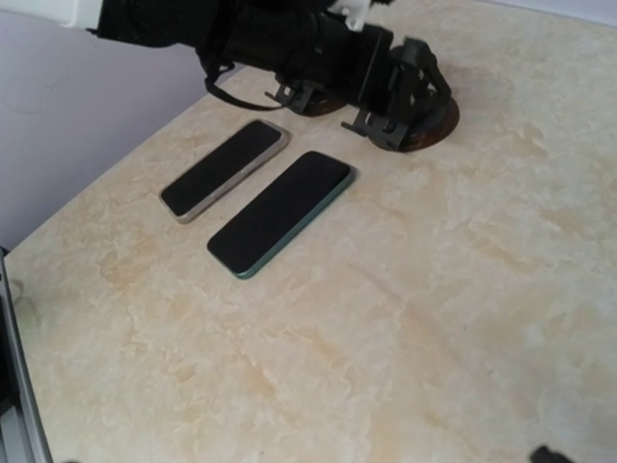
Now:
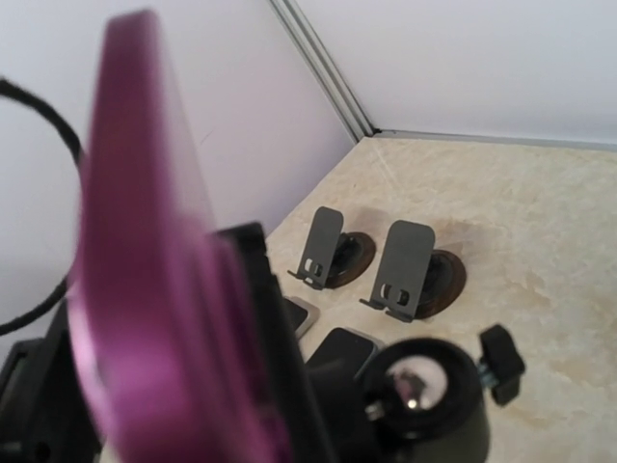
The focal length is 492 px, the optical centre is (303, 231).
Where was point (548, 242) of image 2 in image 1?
[551, 100]
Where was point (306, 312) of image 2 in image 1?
[279, 134]
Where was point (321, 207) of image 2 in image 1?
hidden
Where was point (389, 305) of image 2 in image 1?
[372, 133]
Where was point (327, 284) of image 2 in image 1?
[305, 111]
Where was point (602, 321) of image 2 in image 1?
[600, 180]
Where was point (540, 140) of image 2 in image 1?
[555, 12]
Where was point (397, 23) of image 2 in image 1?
out of view
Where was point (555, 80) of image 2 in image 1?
out of view
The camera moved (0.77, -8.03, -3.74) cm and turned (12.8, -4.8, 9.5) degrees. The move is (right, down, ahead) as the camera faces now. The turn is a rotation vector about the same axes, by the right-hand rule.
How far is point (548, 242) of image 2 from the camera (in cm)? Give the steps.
In image 1: (551, 100)
Lens distortion: too large to triangulate
Depth ~ 46.9 cm
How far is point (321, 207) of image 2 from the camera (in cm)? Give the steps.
In image 1: hidden, so can't triangulate
Depth ~ 63.1 cm
